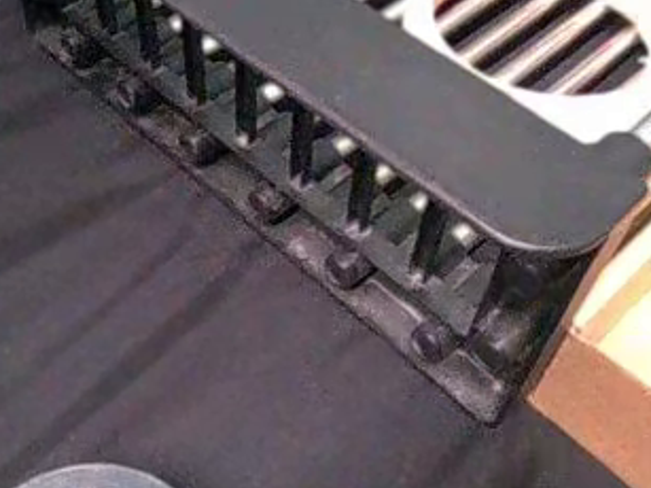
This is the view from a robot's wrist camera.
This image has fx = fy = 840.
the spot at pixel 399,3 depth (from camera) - 30.6 cm
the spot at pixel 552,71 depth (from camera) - 30.2 cm
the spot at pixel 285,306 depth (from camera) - 24.0 cm
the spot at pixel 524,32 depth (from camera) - 30.9 cm
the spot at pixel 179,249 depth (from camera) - 25.0 cm
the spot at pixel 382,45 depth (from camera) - 17.6 cm
